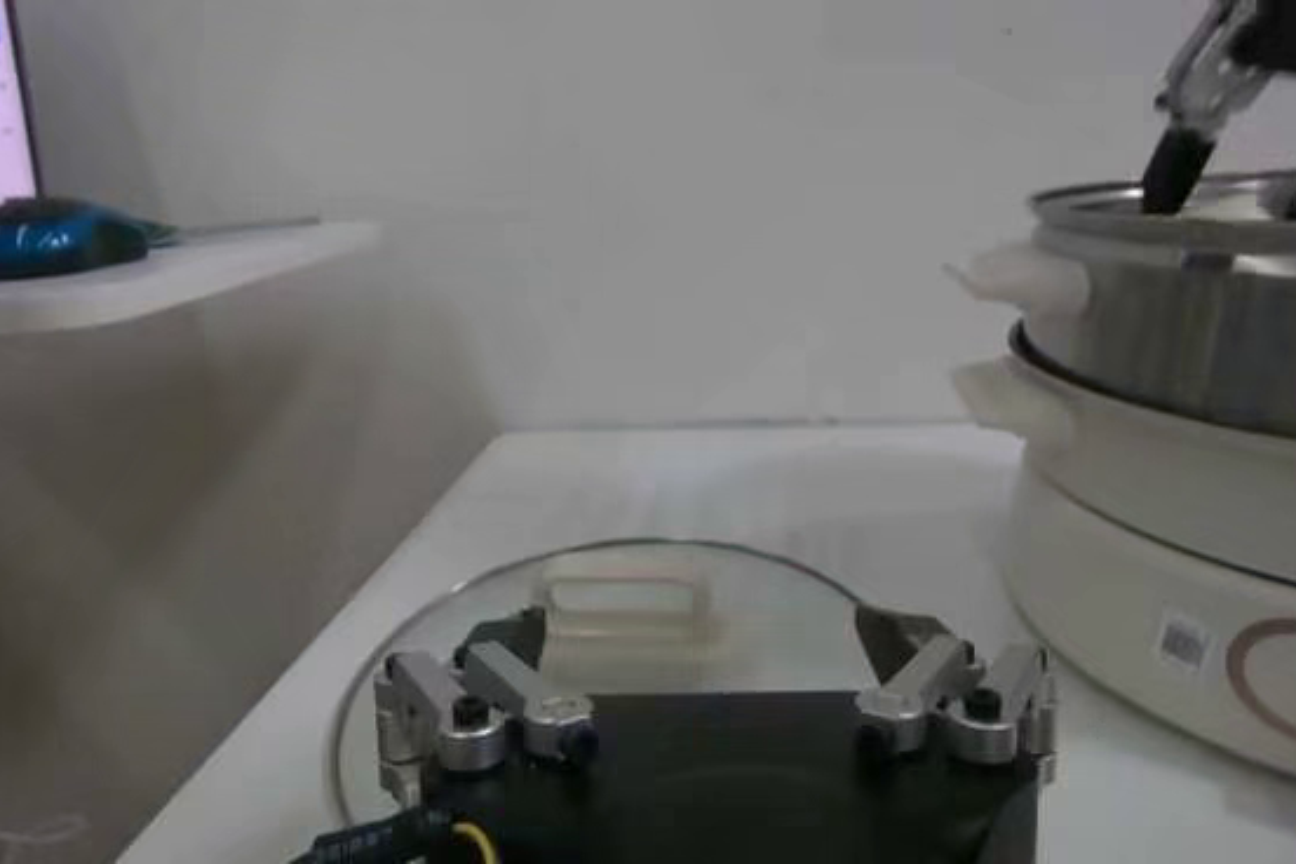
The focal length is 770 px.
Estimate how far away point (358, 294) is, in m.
0.715
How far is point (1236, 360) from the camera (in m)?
0.270
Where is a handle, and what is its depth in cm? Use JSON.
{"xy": [1022, 278], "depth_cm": 33.9}
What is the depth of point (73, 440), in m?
0.779
